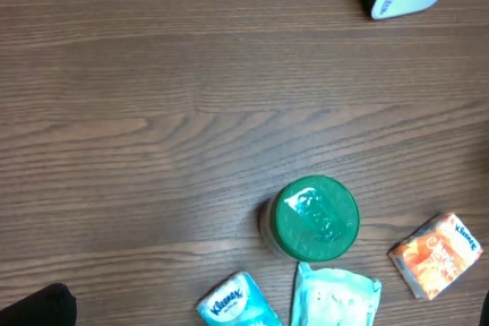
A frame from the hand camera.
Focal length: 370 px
Q1. Which side of the orange pack is the midpoint between the snack pouch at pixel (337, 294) and the orange pack, right or left?
A1. Left.

Q2. Would the orange pack have to shift right in the image to move horizontally toward the jar?
A2. No.

Q3. Sorting the jar and the snack pouch by pixel row counted from the top, largest first, which ends up first in the list: the jar or the snack pouch?
A3. The snack pouch.

